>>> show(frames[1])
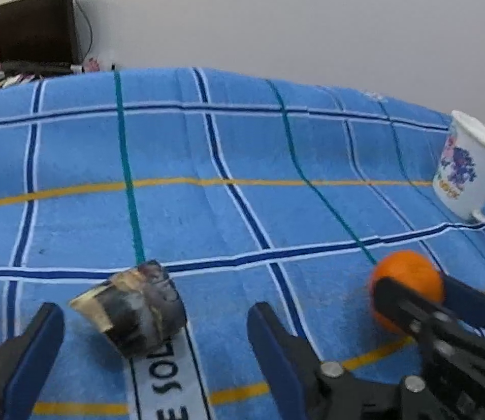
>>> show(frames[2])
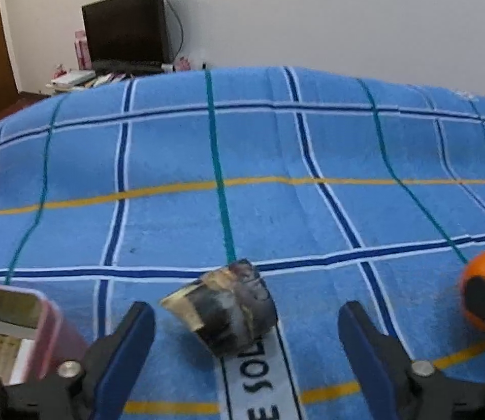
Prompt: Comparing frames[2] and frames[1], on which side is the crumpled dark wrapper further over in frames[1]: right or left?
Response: left

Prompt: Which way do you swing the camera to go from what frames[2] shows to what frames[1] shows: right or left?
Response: right

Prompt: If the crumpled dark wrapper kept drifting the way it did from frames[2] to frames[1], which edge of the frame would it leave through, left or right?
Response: left

